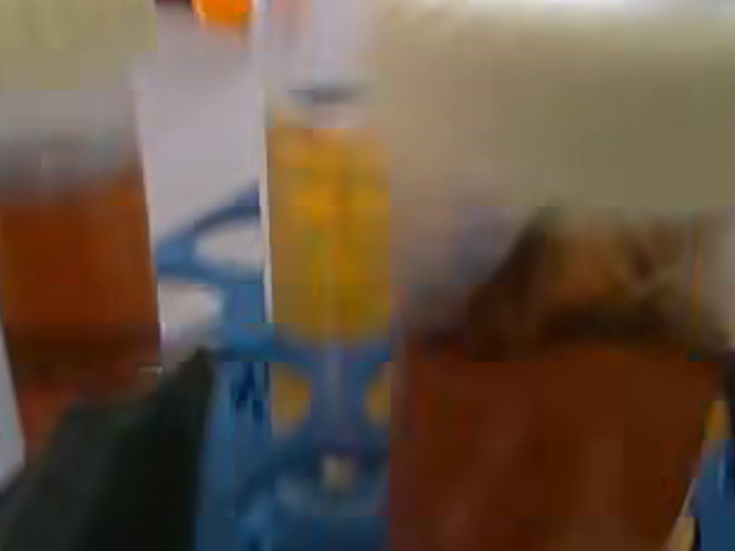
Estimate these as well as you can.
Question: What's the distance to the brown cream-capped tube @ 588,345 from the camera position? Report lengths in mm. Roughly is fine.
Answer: 80

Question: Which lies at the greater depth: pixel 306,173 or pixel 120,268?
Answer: pixel 306,173

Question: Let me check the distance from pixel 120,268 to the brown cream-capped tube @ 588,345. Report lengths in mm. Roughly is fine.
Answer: 54

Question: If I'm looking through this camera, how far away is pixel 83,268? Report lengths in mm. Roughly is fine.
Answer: 105

